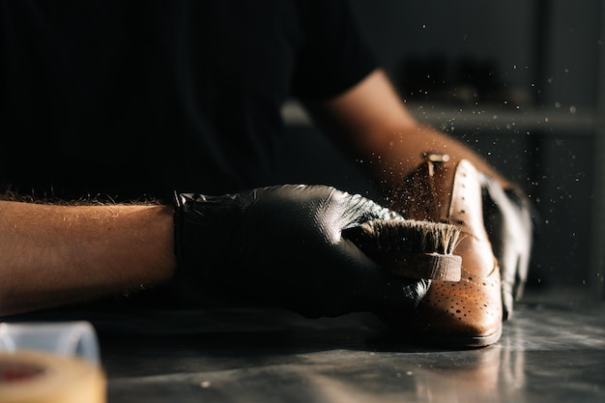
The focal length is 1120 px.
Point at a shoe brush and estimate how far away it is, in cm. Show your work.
Position in the image: (411, 247)
Edge pixels: (343, 231), (461, 259)
Size in the image = √((461 − 343)² + (259 − 231)²) = 121 px
Real size ≈ 9.5 cm
Distance from the camera = focal length × real size ÷ size in the image = 1120 × 9.5 ÷ 121 = 87.9 cm
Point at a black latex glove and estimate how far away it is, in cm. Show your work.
Position in the image: (287, 250)
Edge pixels: (175, 223), (428, 283)
Size in the image = √((428 − 175)² + (283 − 223)²) = 260 px
Real size ≈ 20.6 cm
Distance from the camera = focal length × real size ÷ size in the image = 1120 × 20.6 ÷ 260 = 88.7 cm
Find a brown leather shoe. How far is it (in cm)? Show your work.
Position in the image: (479, 263)
Edge pixels: (443, 162), (464, 346)
Size in the image = √((464 − 443)² + (346 − 162)²) = 185 px
Real size ≈ 15.8 cm
Distance from the camera = focal length × real size ÷ size in the image = 1120 × 15.8 ÷ 185 = 95.7 cm
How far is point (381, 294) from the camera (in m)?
0.89
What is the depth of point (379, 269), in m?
0.89
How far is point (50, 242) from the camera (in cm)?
97.6
